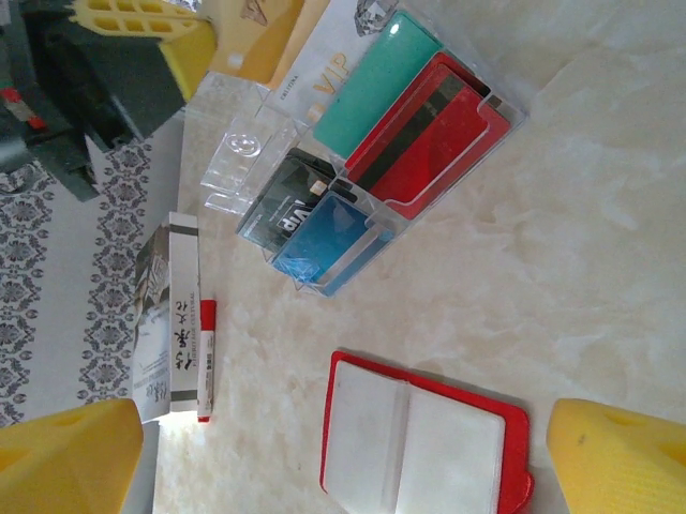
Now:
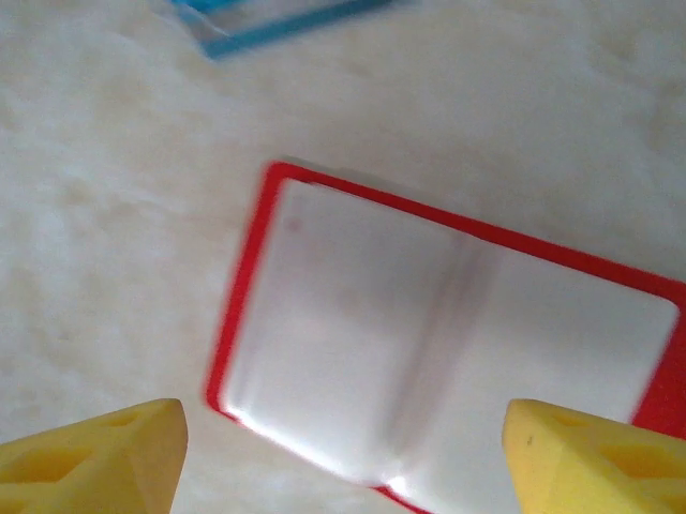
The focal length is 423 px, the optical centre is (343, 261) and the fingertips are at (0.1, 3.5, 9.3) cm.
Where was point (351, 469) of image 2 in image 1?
out of view
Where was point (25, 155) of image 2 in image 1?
[272, 370]
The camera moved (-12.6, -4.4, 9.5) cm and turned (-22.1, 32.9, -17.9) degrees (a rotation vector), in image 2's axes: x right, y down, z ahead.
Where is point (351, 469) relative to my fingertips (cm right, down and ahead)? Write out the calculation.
Match in image 1: out of view, so can't triangulate
Depth by eye ≈ 15.3 cm
Right of the camera = (x - centre x) · depth / focal length = (351 - 343) · 15.3 / 423 = 0.3 cm
Down from the camera = (y - centre y) · depth / focal length = (469 - 261) · 15.3 / 423 = 7.5 cm
From the fingertips = (right, down, depth) - fingertips = (0.3, 7.5, 15.3) - (0.1, 3.5, 9.3) = (0.2, 4.0, 6.0) cm
Between the fingers? no
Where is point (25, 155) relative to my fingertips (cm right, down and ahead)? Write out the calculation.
Match in image 1: (272, 370)
Lens distortion: small
With the camera's turn undone = (272, 370) rotated by (22.1, -32.9, 17.9) degrees = (-54, 126)
Disparity in x = -54 - 25 = -79 px
Pixels from centre = -54 - 343 = -397 px
Depth = (focal length · move right - pixels from centre · move ahead) / disparity = (423 · (-12.6) - (-397) · 9.5) / (-79) = (-5329.8 - (-3771.5)) / (-79) = -1558.3 / (-79) = 19.7 cm
Right of the camera ≈ -15.0 cm
Down from the camera ≈ -5.0 cm
From the fingertips = (right, down, depth) - fingertips = (-15.0, -5.0, 19.7) - (0.1, 3.5, 9.3) = (-15.1, -8.5, 10.4) cm
Between the fingers? no
